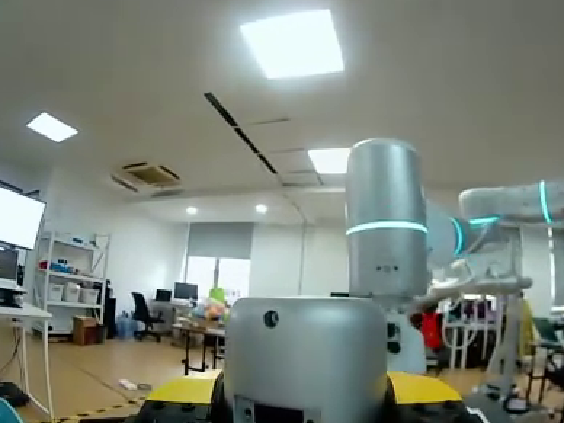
The image puts the spot at pixel <98, 262> at a depth of 4.48m.
The scene depth at the spot at pixel <214, 298> is 2.41m.
The spot at pixel <492, 387> lies at roughly 1.65m from the camera.
Comparing the spot at pixel <175, 125> and the spot at pixel <198, 164>, the more distant object is the spot at pixel <198, 164>.
Seen from the camera, the spot at pixel <464, 141> lies at a depth of 2.72m.
In this image, the depth of the spot at pixel <265, 207> is roughly 5.04m.
